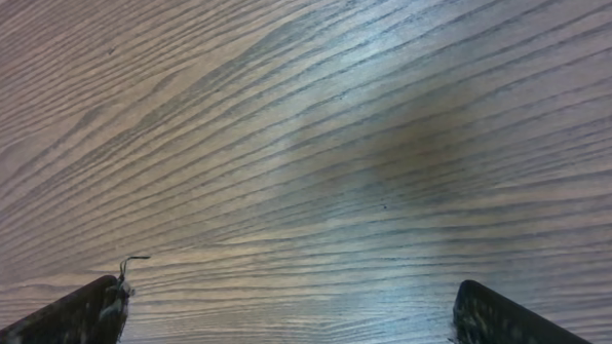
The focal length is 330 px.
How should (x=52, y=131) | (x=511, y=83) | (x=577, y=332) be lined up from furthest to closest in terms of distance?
(x=52, y=131) > (x=577, y=332) > (x=511, y=83)

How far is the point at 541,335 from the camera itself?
67 mm

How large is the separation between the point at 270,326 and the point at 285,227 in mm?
82

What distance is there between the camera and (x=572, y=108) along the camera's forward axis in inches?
6.46

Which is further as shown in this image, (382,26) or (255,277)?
(255,277)

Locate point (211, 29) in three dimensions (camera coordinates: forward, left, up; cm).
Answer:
(20.1, 5.8, 8.7)

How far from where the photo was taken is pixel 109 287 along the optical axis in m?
0.08

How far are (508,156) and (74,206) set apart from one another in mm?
314

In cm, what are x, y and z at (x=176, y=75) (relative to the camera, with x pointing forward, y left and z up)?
(21.5, 8.5, 6.3)

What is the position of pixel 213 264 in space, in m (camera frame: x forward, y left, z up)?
(0.245, 0.069, -0.069)

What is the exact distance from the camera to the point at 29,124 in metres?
0.26

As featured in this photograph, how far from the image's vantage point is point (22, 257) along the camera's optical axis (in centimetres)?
30.2

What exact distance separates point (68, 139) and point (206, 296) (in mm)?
163

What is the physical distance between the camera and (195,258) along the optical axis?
24.8cm

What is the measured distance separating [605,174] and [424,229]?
0.09 metres

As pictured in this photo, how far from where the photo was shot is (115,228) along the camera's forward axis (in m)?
0.26

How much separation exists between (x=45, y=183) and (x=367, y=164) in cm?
26.6

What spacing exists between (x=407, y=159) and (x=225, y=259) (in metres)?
0.14

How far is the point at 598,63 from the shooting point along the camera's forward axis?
15.7cm

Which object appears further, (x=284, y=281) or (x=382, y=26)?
(x=284, y=281)

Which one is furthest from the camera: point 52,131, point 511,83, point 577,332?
point 52,131

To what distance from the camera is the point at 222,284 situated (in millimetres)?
247
